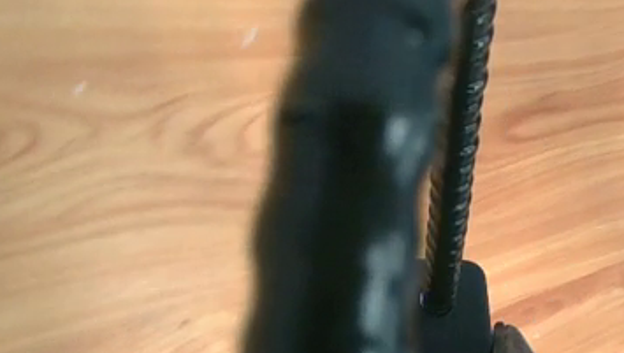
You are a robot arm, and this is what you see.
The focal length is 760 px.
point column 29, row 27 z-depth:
25.9 cm
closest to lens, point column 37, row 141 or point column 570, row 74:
point column 37, row 141
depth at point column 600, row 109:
40.0 cm
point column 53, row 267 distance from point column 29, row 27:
7.6 cm
